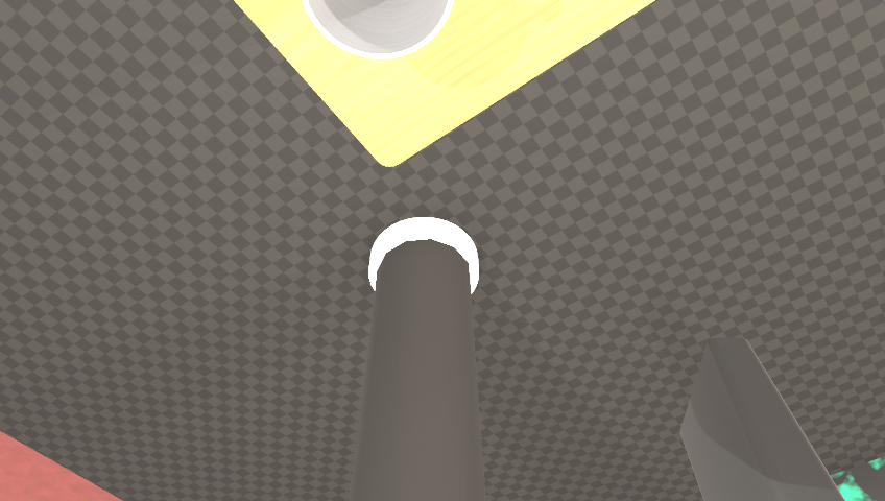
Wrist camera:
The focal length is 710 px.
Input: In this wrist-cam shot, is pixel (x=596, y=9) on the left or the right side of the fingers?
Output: right
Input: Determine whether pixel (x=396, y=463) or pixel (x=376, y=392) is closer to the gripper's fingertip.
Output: pixel (x=396, y=463)
